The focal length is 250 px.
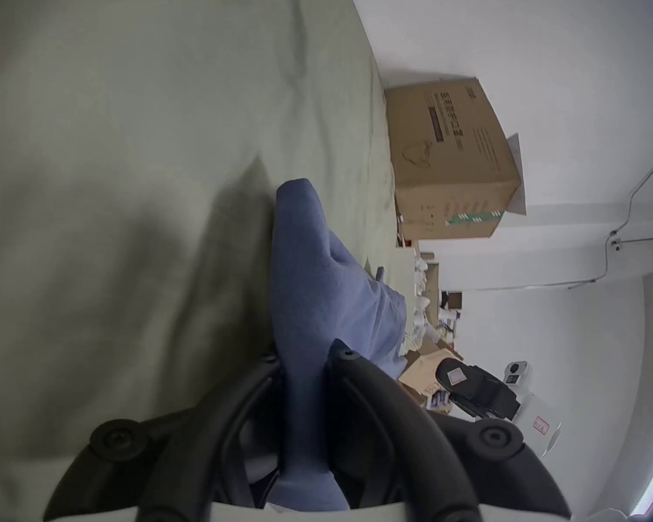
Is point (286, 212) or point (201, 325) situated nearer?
point (201, 325)

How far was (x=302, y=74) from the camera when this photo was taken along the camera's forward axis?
163mm

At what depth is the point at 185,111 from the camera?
0.07 m

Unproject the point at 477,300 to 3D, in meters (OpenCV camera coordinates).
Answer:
(1.791, 0.497, 2.592)

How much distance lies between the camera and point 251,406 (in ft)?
0.22

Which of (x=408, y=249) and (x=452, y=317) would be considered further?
(x=452, y=317)

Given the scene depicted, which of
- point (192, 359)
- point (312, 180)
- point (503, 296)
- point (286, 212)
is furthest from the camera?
point (503, 296)

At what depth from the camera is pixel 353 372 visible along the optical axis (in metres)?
0.08

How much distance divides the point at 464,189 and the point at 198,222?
932 millimetres

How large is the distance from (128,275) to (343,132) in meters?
0.27

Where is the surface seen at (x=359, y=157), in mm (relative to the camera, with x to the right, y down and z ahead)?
(48, -148, 330)

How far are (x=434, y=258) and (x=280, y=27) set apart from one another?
2.92 metres

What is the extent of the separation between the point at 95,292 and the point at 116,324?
0.042 ft

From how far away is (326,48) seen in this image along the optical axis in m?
0.22

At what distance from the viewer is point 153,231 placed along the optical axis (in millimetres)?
67

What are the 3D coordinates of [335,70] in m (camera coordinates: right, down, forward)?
(0.016, -0.237, 0.248)

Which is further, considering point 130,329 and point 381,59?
point 381,59

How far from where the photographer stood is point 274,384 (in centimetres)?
8.2

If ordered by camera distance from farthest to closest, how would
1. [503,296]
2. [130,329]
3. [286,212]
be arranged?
[503,296] > [286,212] > [130,329]

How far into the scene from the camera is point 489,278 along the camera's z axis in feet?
8.32

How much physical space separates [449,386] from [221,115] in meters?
0.34

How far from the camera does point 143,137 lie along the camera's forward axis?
0.06 metres

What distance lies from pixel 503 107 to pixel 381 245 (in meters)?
1.25
